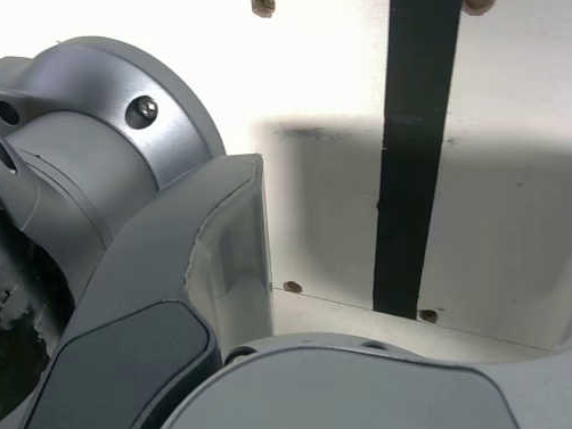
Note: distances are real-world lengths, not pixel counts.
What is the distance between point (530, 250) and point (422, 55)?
8.5 cm

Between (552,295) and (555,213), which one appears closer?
(555,213)

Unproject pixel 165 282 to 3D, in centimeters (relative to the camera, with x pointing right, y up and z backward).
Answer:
(-2.1, -1.2, -7.7)

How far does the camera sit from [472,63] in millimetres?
135

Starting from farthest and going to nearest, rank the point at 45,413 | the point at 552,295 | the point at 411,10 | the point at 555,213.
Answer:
the point at 552,295 > the point at 555,213 > the point at 411,10 > the point at 45,413

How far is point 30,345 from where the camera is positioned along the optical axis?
131mm

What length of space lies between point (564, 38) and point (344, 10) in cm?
6.1

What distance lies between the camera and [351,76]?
0.150m

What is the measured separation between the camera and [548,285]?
6.93 inches

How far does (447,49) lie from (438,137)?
0.030 metres

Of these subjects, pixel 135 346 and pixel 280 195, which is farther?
pixel 280 195

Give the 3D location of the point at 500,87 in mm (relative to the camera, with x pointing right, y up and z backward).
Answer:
(65, 39, -137)

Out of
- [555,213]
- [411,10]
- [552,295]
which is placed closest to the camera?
[411,10]

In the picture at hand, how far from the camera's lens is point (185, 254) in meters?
0.082

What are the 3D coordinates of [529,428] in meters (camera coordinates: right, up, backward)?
(0.027, -0.024, -0.053)

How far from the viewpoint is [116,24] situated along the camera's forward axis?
16.5 cm

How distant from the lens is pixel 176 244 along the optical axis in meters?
0.085

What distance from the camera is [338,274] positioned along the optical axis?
0.210 metres

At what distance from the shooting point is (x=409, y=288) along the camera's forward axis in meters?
0.201

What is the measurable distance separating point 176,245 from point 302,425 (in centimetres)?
4.3

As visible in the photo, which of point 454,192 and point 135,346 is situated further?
point 454,192

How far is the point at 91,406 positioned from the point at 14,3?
0.184 metres
